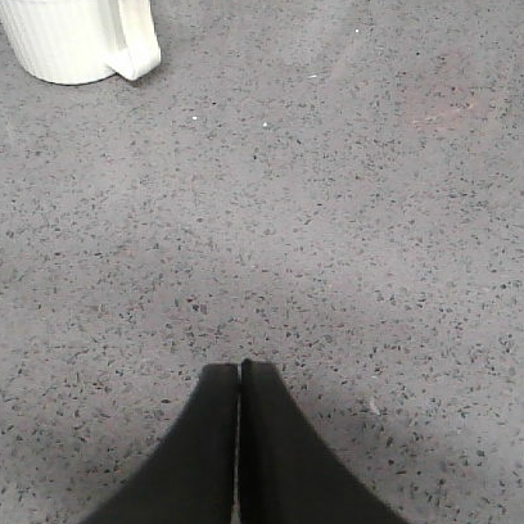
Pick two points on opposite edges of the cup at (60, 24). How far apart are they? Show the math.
Actual size ≈ 8.1 cm
Opposite edges: (3, 24), (152, 24)
Size in the image = 152 − 3 = 149 px
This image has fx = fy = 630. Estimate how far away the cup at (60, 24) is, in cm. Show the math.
Distance from the camera = focal length × actual size / size in the image = 630 × 8.1 / 149 = 34.2 cm
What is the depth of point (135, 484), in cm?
7.6
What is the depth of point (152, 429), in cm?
24.5
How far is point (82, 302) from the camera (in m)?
0.279
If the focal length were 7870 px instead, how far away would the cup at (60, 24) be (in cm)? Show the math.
Distance from the camera = focal length × actual size / size in the image = 7870 × 8.1 / 149 = 427.8 cm
